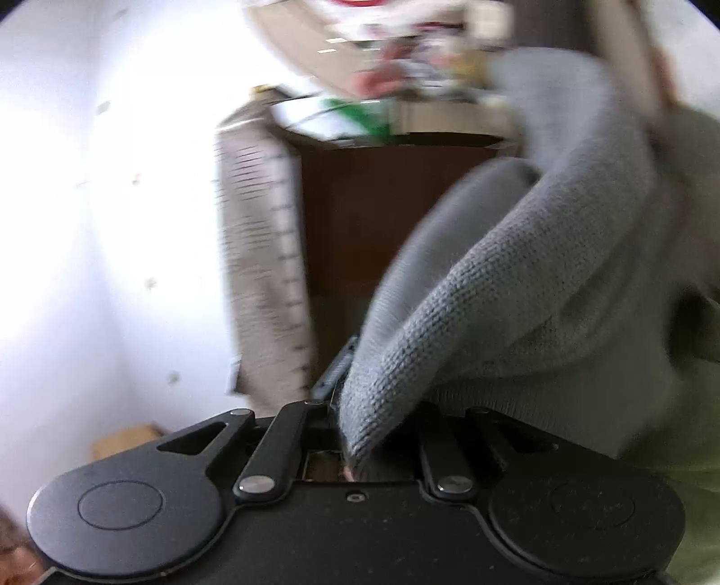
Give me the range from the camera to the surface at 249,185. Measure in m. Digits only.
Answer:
0.651
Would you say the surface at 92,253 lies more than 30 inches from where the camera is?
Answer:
Yes
